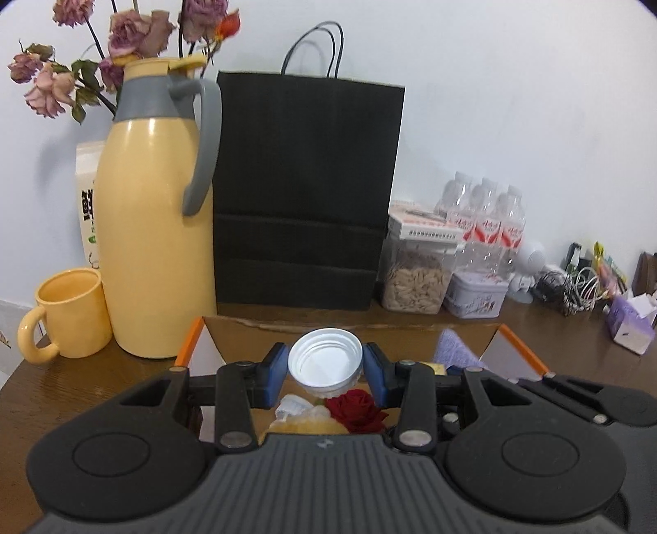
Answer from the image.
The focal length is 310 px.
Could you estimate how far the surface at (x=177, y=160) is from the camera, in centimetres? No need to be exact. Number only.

25

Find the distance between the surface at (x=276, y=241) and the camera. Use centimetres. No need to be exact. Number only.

42

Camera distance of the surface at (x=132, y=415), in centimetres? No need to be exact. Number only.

6

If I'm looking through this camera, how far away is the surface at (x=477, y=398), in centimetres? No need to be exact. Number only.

7

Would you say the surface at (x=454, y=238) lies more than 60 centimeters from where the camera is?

no

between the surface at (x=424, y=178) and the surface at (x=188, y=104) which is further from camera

surface at (x=424, y=178)

